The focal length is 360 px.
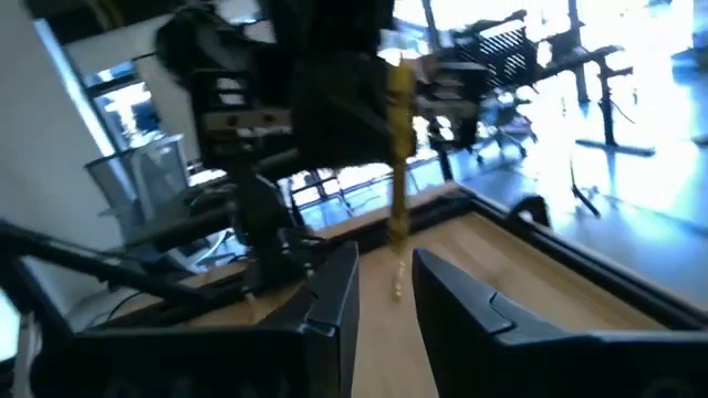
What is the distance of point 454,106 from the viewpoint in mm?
235

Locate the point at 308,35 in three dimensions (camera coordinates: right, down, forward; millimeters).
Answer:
(-33, -101, 222)

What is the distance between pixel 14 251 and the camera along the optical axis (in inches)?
20.64

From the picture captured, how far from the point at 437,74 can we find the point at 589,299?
0.302 m

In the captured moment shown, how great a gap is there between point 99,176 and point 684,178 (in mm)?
3912

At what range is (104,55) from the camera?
3023 millimetres

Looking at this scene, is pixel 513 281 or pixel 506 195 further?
pixel 506 195

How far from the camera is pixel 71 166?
2.887 metres

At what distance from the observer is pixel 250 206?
554 millimetres

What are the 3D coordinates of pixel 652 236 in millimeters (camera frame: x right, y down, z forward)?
(1453, 189, 1774)

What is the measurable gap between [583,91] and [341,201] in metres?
2.533

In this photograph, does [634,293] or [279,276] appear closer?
[634,293]

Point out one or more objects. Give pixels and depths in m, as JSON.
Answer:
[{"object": "crayon", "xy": [396, 166], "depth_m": 0.154}]

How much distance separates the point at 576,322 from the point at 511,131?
3.431m

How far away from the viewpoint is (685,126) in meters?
2.770

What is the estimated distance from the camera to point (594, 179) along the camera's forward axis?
2.490m

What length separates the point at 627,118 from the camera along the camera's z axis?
319.1 centimetres
